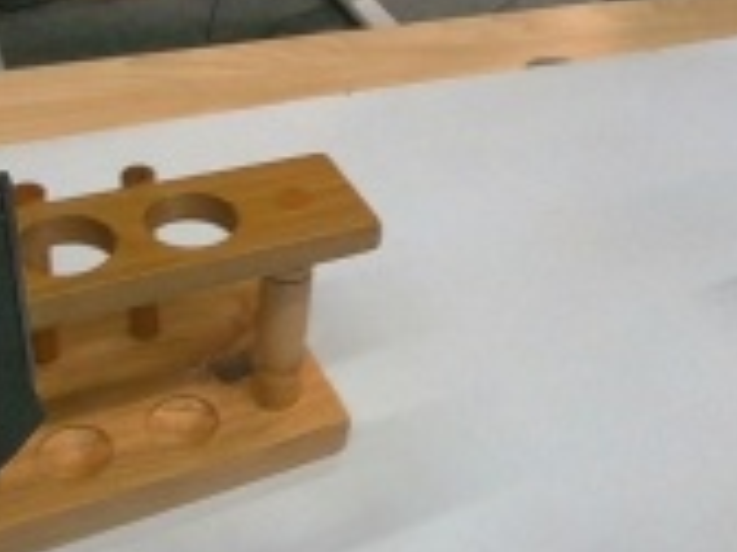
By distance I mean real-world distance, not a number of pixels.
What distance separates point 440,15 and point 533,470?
1.774 meters

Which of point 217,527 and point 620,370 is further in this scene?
point 620,370

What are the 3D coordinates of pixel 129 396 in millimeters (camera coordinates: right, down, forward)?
(-69, 34, 284)

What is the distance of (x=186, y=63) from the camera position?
0.500 meters

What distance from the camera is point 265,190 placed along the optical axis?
247mm

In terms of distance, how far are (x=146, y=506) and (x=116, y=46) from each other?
5.128ft

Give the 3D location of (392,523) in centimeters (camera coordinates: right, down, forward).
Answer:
(0.7, 6.9, 27.7)

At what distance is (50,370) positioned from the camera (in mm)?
286

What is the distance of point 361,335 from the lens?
1.095 feet

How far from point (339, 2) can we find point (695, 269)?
1.647m

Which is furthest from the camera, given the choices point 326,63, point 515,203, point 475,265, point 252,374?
point 326,63

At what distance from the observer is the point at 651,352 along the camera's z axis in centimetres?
34.4

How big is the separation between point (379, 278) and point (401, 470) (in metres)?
0.087

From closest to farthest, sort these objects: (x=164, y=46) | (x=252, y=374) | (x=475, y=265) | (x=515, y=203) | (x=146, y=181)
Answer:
(x=146, y=181), (x=252, y=374), (x=475, y=265), (x=515, y=203), (x=164, y=46)

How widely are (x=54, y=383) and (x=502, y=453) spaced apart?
0.136 metres

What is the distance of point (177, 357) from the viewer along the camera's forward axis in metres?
0.296

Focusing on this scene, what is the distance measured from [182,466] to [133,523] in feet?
0.065

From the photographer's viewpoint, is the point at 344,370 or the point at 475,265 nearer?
the point at 344,370

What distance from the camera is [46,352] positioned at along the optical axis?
28.5 cm

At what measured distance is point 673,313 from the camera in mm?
363

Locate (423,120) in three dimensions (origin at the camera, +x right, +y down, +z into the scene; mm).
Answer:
(26, -74, 448)

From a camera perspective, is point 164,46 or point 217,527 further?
point 164,46

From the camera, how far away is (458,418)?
0.310m
